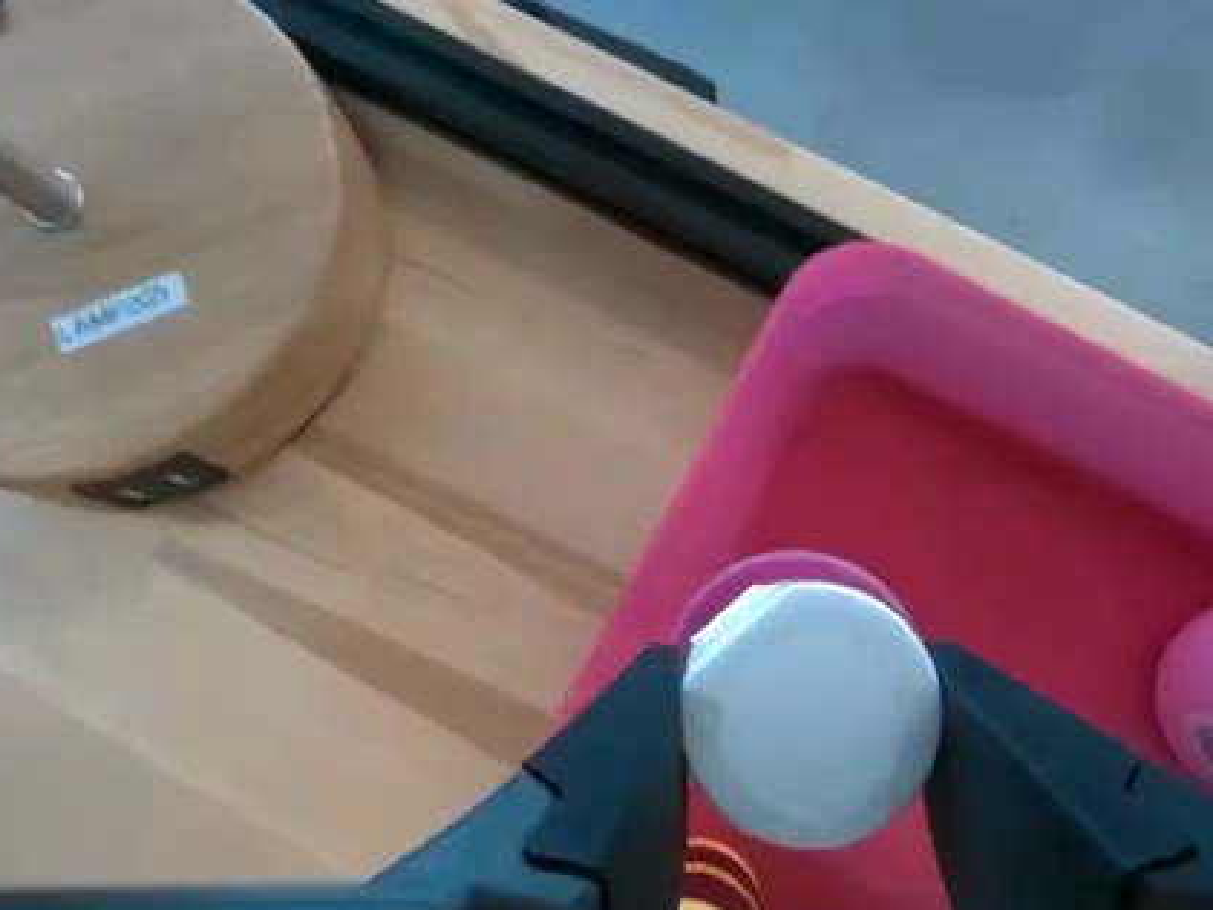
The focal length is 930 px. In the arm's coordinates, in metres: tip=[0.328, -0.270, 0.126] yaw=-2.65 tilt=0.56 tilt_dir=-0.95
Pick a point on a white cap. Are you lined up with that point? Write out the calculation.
White cap: at (811, 692)
Spot straight below the gripper: (812, 675)
Error right in the image ~ -0.001 m
Error up in the image ~ -0.003 m
Image right, in the arm's axes = (cos(yaw), sin(yaw)) = (cos(-2.65), sin(-2.65)) = (-0.882, -0.472)
Image up, in the arm's axes = (-sin(yaw), cos(yaw)) = (0.472, -0.882)
Move = error right * image right + error up * image up = -0.001 * (-0.882, -0.472) + (-0.003) * (0.472, -0.882) = (-0.001, 0.003) m
New position = tip + move = (0.328, -0.270) + (-0.001, 0.003) = (0.327, -0.267) m
Distance to move = sqrt((-0.001)**2 + 0.003**2) = 0.003 m
Lined up (within 0.02 m)? 0.003 < 0.02, so yes
